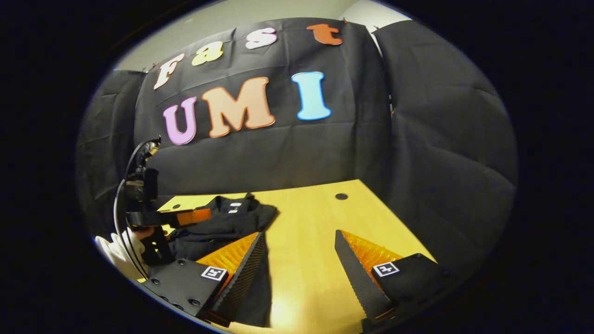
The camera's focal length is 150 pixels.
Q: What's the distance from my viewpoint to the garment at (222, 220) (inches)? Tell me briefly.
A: Roughly 19.3 in from the viewpoint.
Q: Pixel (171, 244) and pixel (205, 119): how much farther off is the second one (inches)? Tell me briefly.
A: The gap is 12.4 in.
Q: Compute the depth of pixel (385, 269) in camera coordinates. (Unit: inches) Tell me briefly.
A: That's 2.5 in.
